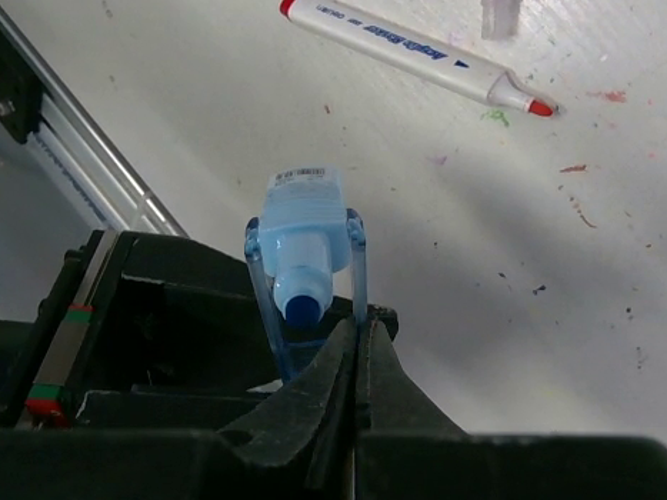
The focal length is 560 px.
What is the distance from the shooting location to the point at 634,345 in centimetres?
19.6

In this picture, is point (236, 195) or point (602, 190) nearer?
point (602, 190)

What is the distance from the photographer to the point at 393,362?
110mm

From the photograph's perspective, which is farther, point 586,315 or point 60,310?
point 586,315

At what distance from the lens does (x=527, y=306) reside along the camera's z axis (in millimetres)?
219

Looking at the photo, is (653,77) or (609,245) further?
(609,245)

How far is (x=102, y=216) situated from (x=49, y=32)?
12.7 cm

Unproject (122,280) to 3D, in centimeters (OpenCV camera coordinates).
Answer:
(-6.0, 0.9, 16.4)

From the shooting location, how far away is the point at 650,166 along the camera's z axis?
0.544 ft

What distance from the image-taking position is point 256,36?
24.8cm

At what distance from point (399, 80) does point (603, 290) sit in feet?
0.355

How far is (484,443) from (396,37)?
0.612ft

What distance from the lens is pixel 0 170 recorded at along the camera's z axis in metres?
0.513

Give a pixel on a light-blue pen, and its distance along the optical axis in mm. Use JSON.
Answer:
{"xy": [306, 209], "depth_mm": 133}

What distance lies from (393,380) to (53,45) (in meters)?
0.354

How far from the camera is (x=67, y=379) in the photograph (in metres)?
0.141

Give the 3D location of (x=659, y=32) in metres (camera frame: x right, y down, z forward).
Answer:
(0.091, -0.061, 0.149)

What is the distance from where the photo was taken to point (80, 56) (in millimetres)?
348
